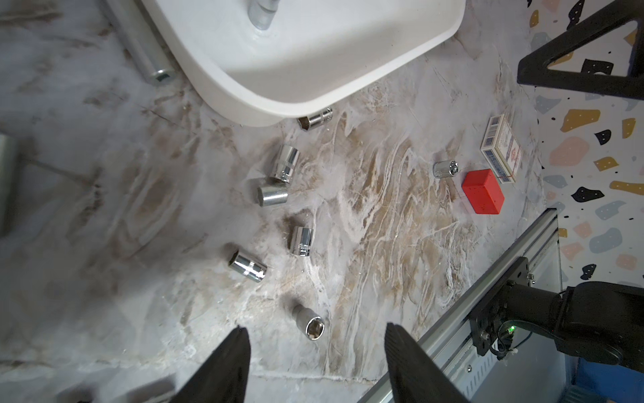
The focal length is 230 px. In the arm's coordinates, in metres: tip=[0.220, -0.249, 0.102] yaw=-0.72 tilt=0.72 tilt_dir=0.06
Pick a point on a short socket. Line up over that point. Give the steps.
Short socket: pixel (242, 263)
Spot straight below the gripper: (255, 282)
Gap right in the picture ~ -0.012 m
Gap up in the picture ~ 0.017 m
Picture right, in the arm's axes = (cos(yaw), sin(yaw)) = (cos(-0.72), sin(-0.72)) = (0.752, -0.659)
Picture up, in the arm's axes = (-sin(yaw), cos(yaw)) = (0.659, 0.752)
Move = gap right * picture right + gap up * picture up = -0.012 * (0.752, -0.659) + 0.017 * (0.659, 0.752) = (0.002, 0.021) m
New position = tip + move = (0.220, -0.249) + (0.002, 0.021) = (0.222, -0.228) m
Length of the move = sqrt(0.002**2 + 0.021**2) = 0.021 m
Already lined up (within 0.02 m)? 0.021 >= 0.02, so no
